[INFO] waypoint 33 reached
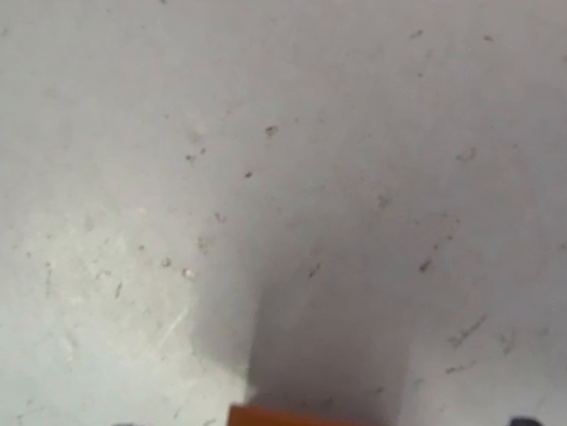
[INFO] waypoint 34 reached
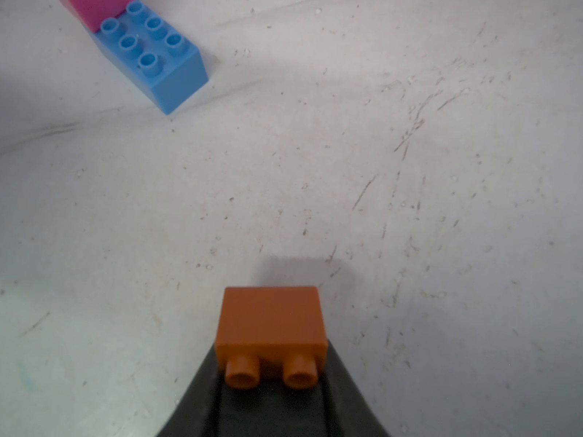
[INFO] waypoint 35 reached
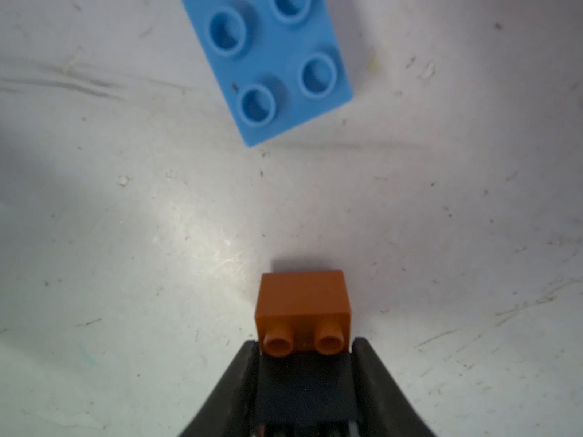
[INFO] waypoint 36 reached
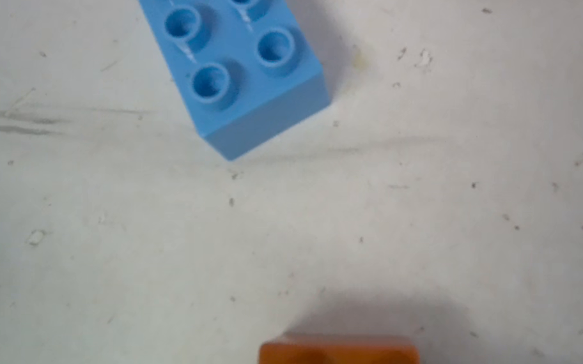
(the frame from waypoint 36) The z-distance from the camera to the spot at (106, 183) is 0.124 meters.
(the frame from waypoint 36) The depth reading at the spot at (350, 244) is 0.108 meters.
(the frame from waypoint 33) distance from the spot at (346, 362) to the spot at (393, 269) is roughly 0.021 meters
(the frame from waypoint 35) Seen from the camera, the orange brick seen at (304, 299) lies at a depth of 0.084 meters.
